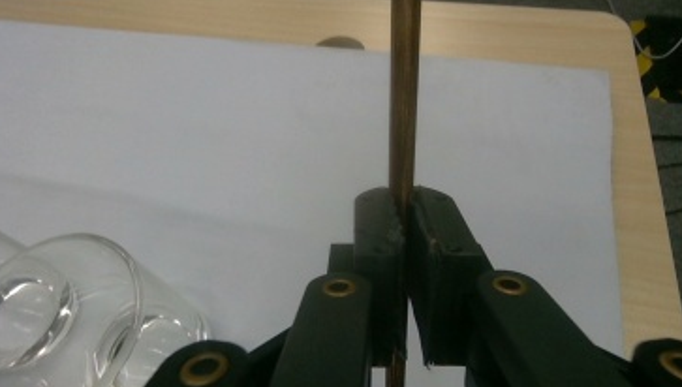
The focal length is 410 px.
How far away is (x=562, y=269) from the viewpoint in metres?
0.226

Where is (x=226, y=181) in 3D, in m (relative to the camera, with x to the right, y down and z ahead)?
(-0.078, -0.008, 0.284)

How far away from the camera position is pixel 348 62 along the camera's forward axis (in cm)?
33.0

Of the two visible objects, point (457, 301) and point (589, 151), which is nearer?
point (457, 301)

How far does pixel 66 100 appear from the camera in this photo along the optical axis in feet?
1.131

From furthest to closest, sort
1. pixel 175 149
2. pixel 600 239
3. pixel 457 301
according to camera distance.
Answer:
pixel 175 149 > pixel 600 239 > pixel 457 301

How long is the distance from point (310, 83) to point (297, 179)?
8.9 cm

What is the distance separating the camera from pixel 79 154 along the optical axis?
0.312 meters

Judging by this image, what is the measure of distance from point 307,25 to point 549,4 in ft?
4.214

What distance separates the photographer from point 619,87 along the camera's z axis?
31.2 cm

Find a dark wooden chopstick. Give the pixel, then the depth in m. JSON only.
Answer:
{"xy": [406, 81], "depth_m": 0.075}

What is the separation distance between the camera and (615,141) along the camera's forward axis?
28.5cm

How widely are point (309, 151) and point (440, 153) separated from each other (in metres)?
0.091

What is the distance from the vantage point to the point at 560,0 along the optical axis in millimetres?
1335

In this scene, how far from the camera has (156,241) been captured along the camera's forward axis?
0.873ft

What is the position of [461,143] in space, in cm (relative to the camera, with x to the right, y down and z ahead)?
(8.3, -3.4, 27.8)

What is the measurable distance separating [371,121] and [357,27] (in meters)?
0.132

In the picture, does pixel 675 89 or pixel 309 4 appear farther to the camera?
pixel 675 89
